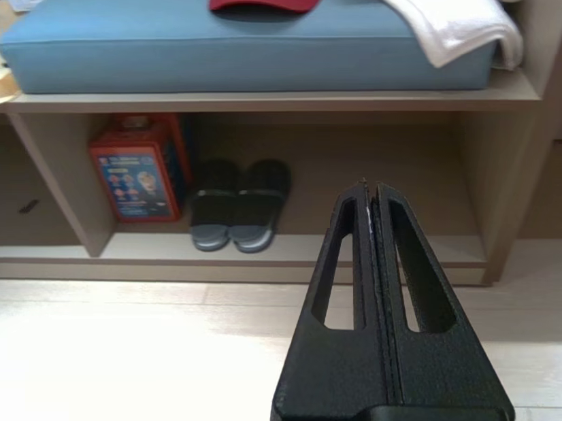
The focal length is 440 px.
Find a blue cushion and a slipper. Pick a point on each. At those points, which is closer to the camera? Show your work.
Blue cushion: pixel (128, 37), depth: about 62.0 cm
Slipper: pixel (262, 198), depth: about 96.9 cm
Compare the depths: 62.0 < 96.9
Closer to the camera: blue cushion
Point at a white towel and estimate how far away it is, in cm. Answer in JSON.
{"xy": [452, 11], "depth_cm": 60.0}
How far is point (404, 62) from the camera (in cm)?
62.6
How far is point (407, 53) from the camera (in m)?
0.619
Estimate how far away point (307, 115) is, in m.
1.191
